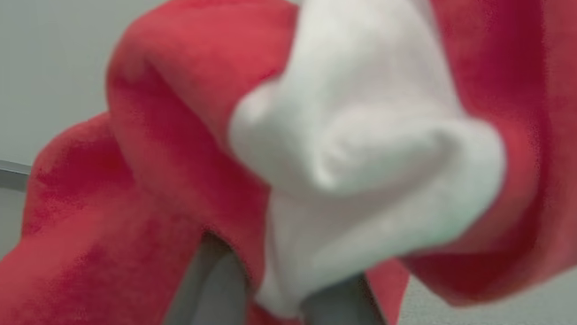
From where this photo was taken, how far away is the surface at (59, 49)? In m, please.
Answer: 0.619m
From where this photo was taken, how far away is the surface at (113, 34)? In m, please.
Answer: 0.625m
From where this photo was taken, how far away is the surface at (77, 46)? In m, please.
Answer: 0.622m
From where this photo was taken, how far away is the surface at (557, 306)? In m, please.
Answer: 0.527m
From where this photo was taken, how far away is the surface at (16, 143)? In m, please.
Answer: 0.702m
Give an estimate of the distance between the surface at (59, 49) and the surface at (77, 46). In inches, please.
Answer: 1.1in
